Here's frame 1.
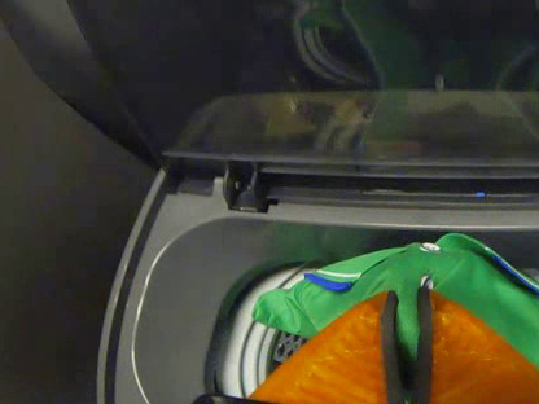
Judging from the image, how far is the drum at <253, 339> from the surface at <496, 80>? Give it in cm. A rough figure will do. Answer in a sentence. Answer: That's roughly 26 centimeters.
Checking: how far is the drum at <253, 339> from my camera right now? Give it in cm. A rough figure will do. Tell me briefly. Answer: 30 centimeters or so.
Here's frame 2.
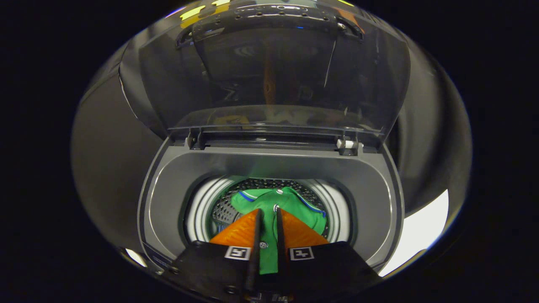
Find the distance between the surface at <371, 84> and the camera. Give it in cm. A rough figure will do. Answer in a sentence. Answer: The surface at <371, 84> sits about 11 centimeters away.
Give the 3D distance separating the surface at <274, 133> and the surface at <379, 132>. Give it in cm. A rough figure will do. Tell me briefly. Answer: 17 centimeters
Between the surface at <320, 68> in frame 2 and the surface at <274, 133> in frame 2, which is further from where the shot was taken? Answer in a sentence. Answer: It would be the surface at <274, 133> in frame 2.
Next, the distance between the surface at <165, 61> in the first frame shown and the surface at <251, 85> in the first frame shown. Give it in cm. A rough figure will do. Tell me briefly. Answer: roughly 5 centimeters
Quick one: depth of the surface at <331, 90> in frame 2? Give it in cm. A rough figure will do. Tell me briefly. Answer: Roughly 14 centimeters.
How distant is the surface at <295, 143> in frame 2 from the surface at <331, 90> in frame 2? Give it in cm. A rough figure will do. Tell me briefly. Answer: Around 10 centimeters.
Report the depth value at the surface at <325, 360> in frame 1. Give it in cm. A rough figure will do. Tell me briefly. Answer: Around 11 centimeters.
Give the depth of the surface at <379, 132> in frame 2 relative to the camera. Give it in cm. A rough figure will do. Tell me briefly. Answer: 17 centimeters, roughly.
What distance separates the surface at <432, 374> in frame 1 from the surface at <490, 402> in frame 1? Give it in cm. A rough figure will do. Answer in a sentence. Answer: I'd say 2 centimeters.
